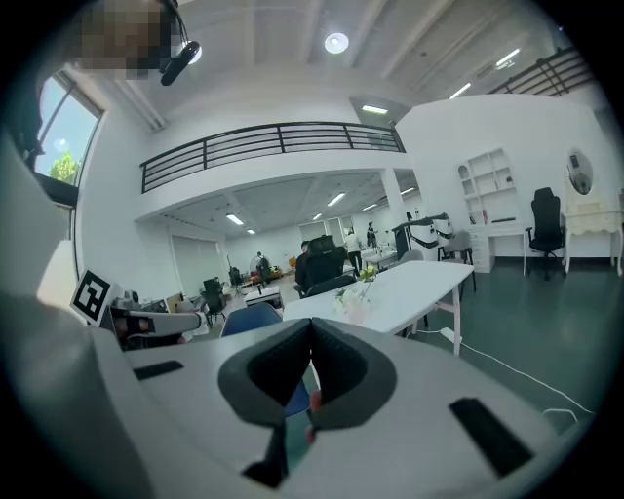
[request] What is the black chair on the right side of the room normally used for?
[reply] It is used for sitting on, usually while working at a desk.
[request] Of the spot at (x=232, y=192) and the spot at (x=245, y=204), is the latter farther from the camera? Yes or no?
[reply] Yes.
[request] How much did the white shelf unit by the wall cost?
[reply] Can't tell from the photo.
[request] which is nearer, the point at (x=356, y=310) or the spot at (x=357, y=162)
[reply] The point at (x=356, y=310).
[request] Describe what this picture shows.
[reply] A fisheye view past a gripper's dark jaws shows a bright, white-walled room with tables, chairs, a few people in the background and a railed balcony above.
